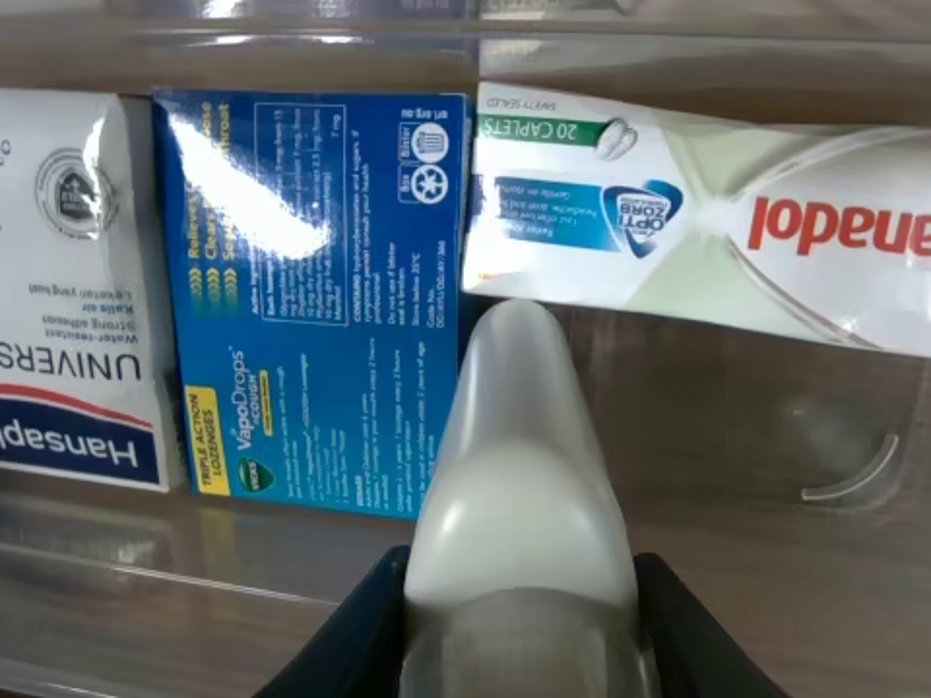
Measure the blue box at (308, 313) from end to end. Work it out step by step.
Actual span ~ 10.7 cm
Endpoints: (305, 503), (312, 96)
Apparent span = sqrt((312 - 305)**2 + (503 - 96)**2) = 407 px
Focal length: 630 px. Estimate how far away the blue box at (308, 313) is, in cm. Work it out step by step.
Distance = focal length * actual span / apparent span = 630 * 10.7 / 407 = 16.6 cm
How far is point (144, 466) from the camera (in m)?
0.175
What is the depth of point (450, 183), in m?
0.147
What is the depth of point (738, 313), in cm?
14.4
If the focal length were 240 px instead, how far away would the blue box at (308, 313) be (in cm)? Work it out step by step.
Distance = focal length * actual span / apparent span = 240 * 10.7 / 407 = 6.3 cm
